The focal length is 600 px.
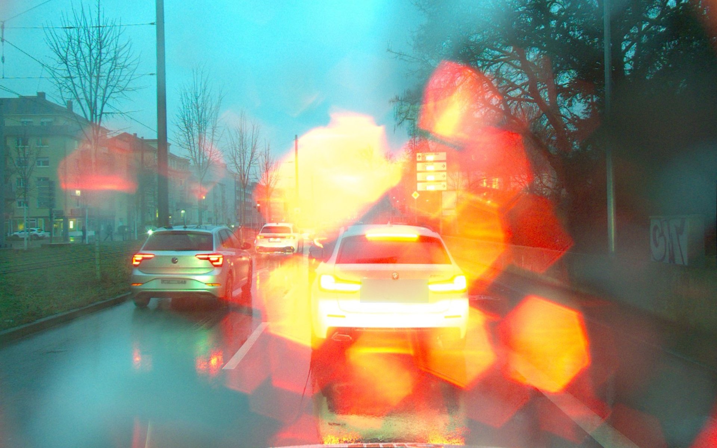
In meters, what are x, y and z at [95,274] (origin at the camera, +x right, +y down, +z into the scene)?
(-7.56, 1.45, 16.96)

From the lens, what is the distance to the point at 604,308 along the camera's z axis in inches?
414

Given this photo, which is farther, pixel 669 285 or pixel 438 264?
pixel 669 285

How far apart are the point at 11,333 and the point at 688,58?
31.8 feet

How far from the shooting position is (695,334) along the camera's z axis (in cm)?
819

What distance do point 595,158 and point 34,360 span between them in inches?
546

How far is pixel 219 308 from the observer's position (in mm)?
10246

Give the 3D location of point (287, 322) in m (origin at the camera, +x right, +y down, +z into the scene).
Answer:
(-0.79, 1.00, 6.22)

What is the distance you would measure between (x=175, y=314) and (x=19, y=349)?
113 inches

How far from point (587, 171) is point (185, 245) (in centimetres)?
999

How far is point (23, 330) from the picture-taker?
7.92 m

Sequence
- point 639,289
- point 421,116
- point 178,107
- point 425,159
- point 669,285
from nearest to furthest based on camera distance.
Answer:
point 669,285, point 639,289, point 178,107, point 421,116, point 425,159

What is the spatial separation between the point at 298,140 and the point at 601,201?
4874 cm

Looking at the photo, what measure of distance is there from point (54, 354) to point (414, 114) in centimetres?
2485

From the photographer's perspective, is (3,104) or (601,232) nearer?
(601,232)

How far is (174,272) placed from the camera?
10243 mm

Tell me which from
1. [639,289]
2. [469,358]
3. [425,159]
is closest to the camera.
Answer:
[469,358]

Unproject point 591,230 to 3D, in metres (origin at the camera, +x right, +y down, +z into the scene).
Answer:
(5.84, 0.24, 15.52)

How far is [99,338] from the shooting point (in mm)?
7965

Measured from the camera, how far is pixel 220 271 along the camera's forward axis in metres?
10.4

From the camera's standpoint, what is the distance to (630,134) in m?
13.9

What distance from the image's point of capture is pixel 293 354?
6.17 m

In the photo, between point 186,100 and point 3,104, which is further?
point 3,104
